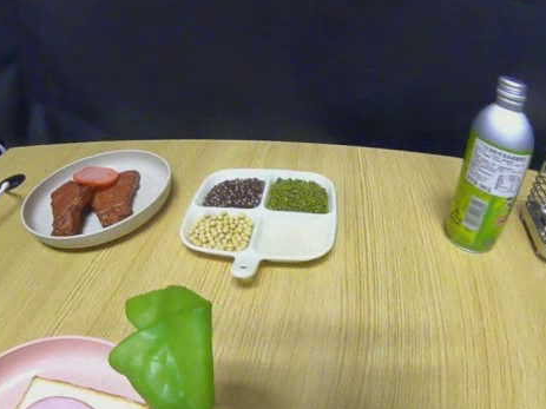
Operator: Range to the spot at <116, 180> in m?
Robot: 0.489 m
Operator: Locate the wooden table with one point.
Robot: <425, 349>
